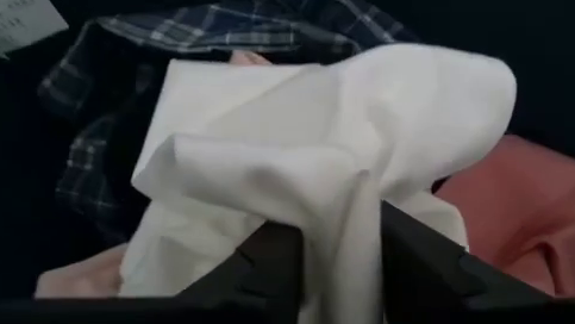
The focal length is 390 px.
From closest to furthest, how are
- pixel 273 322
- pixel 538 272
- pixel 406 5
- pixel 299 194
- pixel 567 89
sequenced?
1. pixel 273 322
2. pixel 299 194
3. pixel 538 272
4. pixel 567 89
5. pixel 406 5

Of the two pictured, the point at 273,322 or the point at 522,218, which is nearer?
the point at 273,322

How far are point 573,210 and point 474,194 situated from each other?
1.72 inches

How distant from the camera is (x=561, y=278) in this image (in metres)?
0.166

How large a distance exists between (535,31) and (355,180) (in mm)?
177

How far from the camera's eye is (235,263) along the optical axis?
69mm

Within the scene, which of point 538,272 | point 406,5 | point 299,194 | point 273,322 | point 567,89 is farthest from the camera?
point 406,5

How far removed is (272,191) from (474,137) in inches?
2.45

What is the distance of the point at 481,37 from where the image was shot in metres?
0.226

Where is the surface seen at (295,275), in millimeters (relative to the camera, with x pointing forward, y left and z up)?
(78, -2, -22)

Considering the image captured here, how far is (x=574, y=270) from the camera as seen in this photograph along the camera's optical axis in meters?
0.168

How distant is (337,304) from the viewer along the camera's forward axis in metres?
0.084

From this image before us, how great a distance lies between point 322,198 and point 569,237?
0.148 m

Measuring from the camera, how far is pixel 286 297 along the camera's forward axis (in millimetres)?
68

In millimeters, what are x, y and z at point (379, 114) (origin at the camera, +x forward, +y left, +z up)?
(105, -25, 13)

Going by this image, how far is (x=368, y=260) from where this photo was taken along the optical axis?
0.083 m

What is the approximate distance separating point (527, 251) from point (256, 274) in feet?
0.518

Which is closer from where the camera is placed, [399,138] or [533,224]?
[399,138]

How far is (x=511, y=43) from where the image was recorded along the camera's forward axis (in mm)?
213

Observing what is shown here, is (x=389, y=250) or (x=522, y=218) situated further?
(x=522, y=218)

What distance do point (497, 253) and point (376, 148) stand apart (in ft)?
0.374

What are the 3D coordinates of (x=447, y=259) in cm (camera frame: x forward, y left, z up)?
(7.0, -2.9, -1.8)

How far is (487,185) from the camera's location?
0.187m
